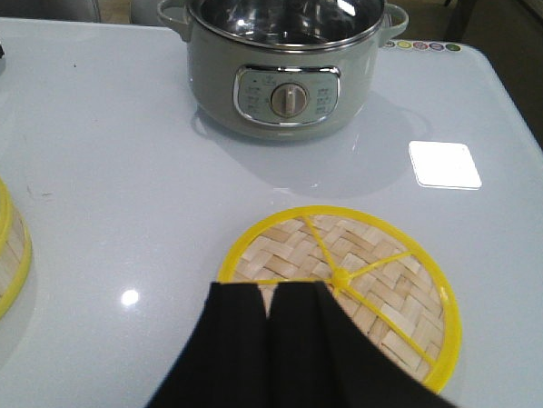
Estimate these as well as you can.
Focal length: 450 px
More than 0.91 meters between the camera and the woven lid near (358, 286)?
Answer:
No
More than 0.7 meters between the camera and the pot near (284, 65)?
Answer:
No
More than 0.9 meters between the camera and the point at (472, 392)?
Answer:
No
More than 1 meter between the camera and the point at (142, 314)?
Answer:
No
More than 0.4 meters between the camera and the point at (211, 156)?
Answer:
Yes
